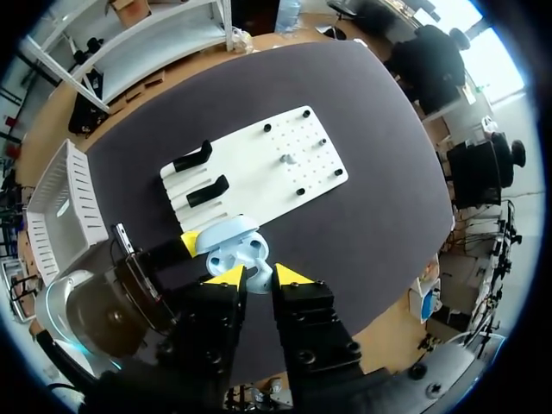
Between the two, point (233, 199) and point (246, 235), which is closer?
point (246, 235)

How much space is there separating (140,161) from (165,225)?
0.131 meters

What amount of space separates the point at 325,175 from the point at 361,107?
0.664ft

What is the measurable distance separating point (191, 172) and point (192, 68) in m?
1.293

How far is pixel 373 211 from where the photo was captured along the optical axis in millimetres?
313

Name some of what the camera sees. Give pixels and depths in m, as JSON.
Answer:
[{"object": "board", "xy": [292, 176], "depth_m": 0.294}, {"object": "case", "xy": [230, 244], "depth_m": 0.130}, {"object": "small pale earbud", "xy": [260, 281], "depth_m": 0.103}]

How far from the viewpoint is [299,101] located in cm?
31.3

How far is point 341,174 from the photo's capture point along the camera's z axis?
29.5 centimetres

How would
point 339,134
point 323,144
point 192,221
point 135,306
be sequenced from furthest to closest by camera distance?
point 339,134 > point 323,144 > point 192,221 > point 135,306

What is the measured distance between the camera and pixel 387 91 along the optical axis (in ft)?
1.127

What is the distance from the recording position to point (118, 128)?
0.274m

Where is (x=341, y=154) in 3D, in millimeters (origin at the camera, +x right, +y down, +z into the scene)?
(141, -87, 313)

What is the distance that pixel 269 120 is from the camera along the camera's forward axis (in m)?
0.297

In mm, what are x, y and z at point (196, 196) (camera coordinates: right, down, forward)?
(-101, -7, 254)

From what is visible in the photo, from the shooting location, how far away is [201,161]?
267 mm

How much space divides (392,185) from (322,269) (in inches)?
9.18

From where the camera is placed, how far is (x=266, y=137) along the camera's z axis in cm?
29.4

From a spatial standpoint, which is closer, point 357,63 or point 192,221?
point 192,221
